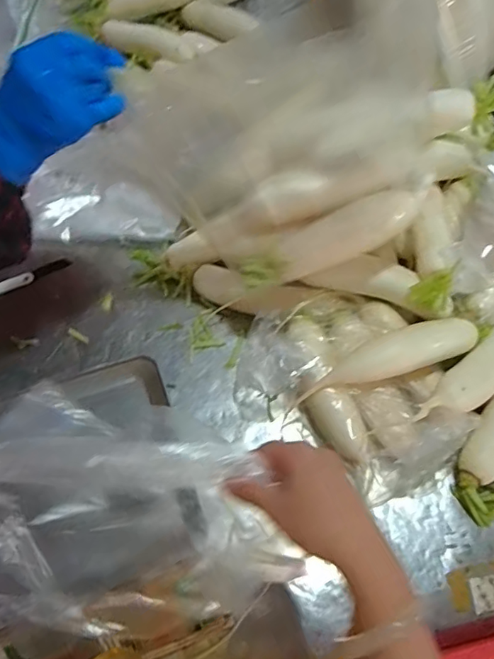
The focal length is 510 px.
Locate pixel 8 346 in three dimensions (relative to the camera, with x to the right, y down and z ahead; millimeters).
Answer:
(-355, 26, 781)

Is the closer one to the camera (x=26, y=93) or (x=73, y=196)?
(x=26, y=93)

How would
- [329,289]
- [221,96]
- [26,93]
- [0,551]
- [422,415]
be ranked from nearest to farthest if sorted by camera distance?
[0,551], [26,93], [422,415], [329,289], [221,96]

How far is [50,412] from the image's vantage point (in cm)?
54.5

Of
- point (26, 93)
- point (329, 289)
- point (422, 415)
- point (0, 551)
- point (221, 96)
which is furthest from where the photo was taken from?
point (221, 96)

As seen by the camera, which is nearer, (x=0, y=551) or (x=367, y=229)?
(x=0, y=551)

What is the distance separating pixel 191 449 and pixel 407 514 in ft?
1.199

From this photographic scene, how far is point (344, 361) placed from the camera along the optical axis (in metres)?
0.655

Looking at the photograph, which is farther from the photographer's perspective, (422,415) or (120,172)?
(120,172)

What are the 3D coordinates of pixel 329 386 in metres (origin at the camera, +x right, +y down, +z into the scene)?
(0.107, 0.074, 0.656)

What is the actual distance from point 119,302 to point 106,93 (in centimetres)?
33.5

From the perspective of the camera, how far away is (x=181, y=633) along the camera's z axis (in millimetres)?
559

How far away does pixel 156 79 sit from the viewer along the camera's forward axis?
90.8 cm

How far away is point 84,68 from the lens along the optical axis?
52.3cm

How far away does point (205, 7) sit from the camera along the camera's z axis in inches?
44.31

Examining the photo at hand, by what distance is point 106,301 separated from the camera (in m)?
0.815

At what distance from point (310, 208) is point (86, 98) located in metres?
0.281

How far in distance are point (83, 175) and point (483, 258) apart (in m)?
0.666

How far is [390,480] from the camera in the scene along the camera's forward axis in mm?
660

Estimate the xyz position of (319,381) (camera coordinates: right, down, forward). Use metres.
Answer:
(0.094, 0.068, 0.659)

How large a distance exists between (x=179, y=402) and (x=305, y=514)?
1.286 feet

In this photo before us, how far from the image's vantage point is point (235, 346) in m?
0.774

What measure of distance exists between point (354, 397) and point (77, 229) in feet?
1.745
